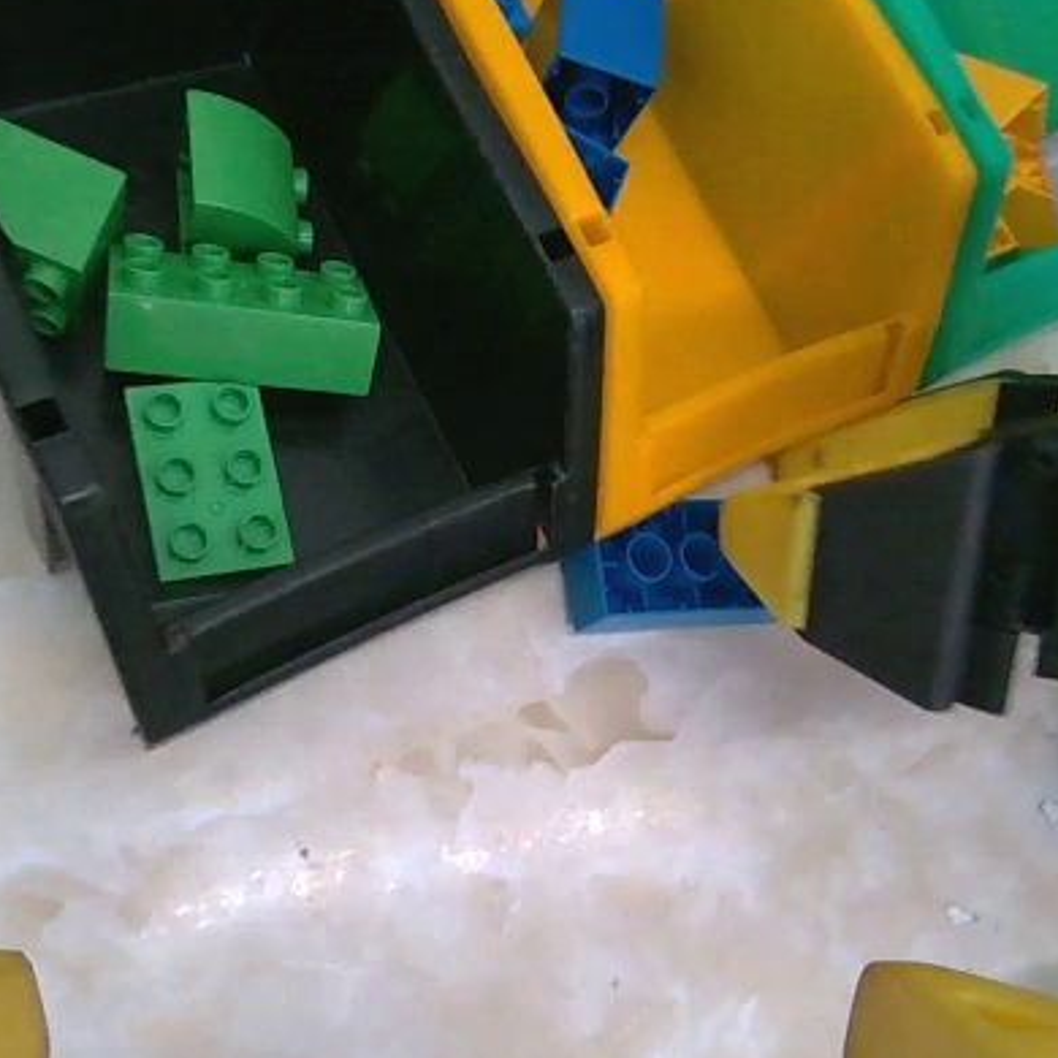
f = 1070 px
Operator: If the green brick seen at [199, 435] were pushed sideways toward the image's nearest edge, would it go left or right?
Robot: left
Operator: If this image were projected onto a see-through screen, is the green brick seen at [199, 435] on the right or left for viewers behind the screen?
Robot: right
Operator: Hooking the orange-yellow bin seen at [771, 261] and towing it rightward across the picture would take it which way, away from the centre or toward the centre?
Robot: away from the centre
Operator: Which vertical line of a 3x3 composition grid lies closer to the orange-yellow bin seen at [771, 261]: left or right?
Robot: right
